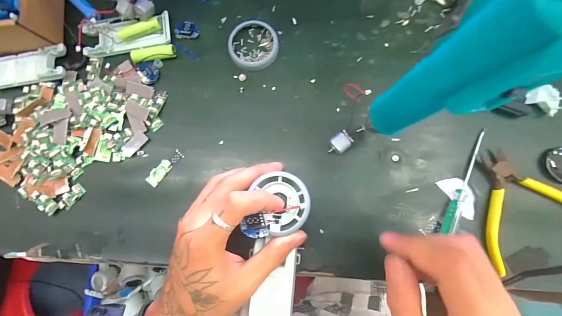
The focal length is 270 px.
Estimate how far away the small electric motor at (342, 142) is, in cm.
29.3
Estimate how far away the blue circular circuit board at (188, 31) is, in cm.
32.7
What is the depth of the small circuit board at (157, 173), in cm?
30.5
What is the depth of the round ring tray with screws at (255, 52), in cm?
32.1
